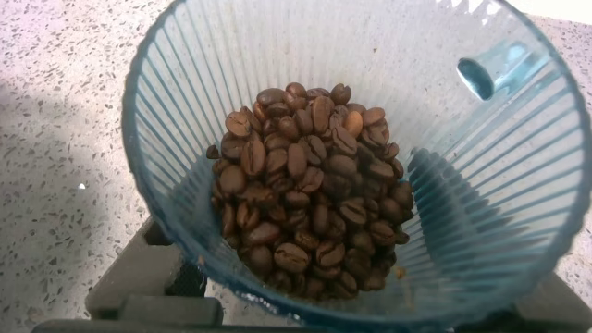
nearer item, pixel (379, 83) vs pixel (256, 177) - pixel (256, 177)
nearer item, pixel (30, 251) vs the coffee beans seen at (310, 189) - the coffee beans seen at (310, 189)
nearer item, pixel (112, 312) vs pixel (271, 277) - pixel (112, 312)
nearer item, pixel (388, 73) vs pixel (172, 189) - pixel (172, 189)
